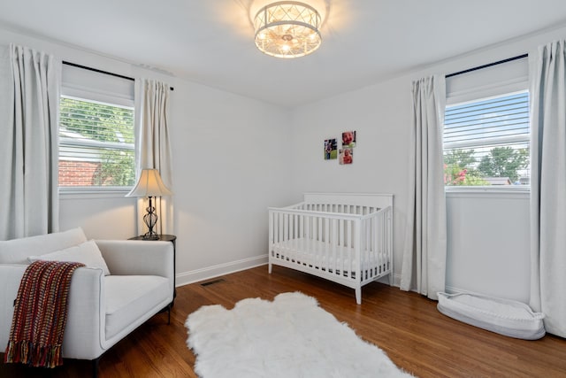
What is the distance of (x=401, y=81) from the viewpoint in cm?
302

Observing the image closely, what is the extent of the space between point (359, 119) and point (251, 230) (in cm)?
203

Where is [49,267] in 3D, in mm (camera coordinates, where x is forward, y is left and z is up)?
(1523, 1281, -433)

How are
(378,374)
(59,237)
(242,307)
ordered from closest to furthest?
(378,374), (59,237), (242,307)

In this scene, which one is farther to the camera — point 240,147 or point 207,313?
point 240,147

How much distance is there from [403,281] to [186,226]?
245 cm

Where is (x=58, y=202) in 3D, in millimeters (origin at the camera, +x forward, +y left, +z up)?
(2350, 1900, -112)

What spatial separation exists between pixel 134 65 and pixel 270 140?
190 centimetres

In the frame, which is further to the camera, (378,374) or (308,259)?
(308,259)

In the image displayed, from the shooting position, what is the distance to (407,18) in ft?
6.44

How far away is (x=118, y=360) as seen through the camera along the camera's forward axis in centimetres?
176

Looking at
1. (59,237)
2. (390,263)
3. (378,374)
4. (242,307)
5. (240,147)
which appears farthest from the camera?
(240,147)

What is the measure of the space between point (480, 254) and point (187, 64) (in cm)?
329

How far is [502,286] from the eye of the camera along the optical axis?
2412mm

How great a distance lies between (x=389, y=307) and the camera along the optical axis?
253 cm

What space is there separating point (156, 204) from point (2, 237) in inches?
44.7

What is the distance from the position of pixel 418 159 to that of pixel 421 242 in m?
0.82

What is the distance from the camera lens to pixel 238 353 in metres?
1.79

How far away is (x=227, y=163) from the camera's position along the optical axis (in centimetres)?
356

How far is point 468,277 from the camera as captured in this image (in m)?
2.59

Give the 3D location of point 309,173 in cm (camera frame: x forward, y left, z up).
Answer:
(406, -38, 23)

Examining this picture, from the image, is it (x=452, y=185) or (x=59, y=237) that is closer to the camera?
(x=59, y=237)

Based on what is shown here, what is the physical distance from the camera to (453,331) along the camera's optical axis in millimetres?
2111
